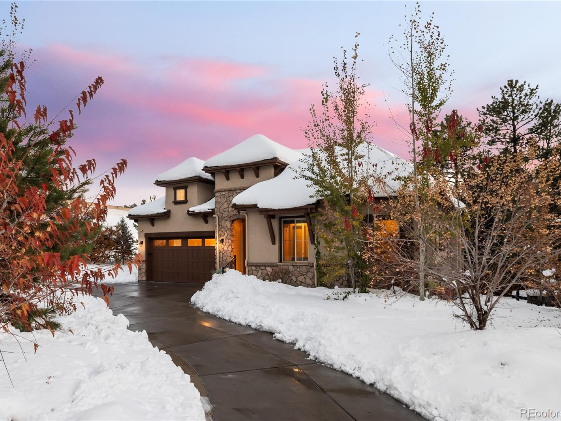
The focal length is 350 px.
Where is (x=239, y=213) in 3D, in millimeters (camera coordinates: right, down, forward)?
(-2190, 156, 18539)

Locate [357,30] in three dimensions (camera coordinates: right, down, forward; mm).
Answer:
(2885, -6769, 13464)

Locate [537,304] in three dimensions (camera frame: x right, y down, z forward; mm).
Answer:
(8191, 3011, 11656)

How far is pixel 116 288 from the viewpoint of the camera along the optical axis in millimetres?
18662

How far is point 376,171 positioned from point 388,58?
171 inches

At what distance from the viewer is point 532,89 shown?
72.8 ft

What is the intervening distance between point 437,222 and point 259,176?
1121 centimetres

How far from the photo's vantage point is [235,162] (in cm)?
1870

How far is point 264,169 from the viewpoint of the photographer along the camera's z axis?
18434mm

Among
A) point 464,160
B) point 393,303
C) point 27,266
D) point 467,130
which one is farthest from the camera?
point 467,130

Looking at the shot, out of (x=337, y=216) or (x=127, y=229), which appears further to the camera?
(x=127, y=229)

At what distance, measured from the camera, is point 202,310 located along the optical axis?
11.8m

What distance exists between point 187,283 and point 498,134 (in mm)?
21475

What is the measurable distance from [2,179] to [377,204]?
1292 centimetres

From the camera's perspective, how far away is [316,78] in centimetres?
1467

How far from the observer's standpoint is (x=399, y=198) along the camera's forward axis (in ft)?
37.1

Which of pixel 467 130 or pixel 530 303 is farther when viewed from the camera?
pixel 467 130

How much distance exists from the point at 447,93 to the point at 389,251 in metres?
6.90

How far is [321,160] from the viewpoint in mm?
15093

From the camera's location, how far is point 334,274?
13470mm

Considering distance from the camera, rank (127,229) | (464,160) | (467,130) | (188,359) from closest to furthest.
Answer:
(188,359)
(464,160)
(467,130)
(127,229)

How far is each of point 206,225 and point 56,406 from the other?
1671 centimetres

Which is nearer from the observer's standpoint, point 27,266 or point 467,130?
point 27,266
